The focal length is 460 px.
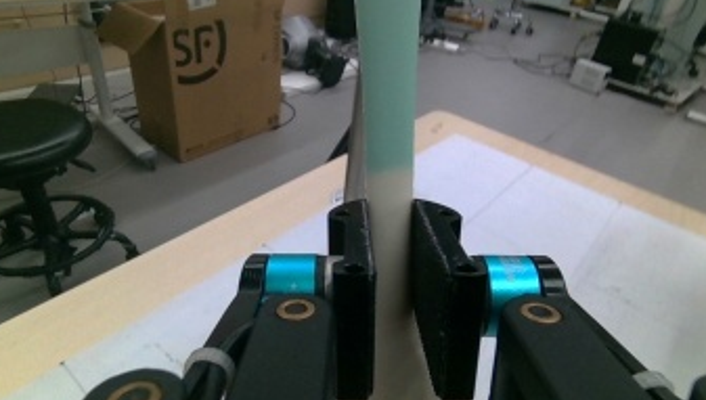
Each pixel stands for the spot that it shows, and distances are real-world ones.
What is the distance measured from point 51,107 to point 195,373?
1.303 m

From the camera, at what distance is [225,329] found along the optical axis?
0.070 meters

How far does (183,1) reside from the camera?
4.906ft

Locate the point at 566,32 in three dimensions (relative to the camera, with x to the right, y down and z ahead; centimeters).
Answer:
(196.0, -153.7, 424.9)

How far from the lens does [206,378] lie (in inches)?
2.34

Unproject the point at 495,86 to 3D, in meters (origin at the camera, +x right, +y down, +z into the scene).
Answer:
(0.872, -0.692, 2.829)

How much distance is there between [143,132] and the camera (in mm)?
1884

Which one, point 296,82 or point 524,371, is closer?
point 524,371

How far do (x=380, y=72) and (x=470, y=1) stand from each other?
4908 mm

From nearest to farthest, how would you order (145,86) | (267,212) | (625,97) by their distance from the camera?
(267,212)
(145,86)
(625,97)

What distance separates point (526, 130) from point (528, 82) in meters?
0.797

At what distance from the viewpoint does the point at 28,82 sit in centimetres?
219.6

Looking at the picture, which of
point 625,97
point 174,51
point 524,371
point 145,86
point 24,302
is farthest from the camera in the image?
point 625,97

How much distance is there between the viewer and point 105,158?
1.727m

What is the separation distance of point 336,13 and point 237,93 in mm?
1706

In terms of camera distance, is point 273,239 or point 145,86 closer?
point 273,239

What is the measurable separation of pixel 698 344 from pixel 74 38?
6.690 feet

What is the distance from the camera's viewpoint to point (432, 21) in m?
3.752

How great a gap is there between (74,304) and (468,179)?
1.564ft

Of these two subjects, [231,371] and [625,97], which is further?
[625,97]

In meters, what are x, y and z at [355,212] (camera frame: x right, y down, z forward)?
(0.000, 0.003, 0.095)

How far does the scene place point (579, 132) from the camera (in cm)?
236.7

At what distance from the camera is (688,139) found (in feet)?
7.998
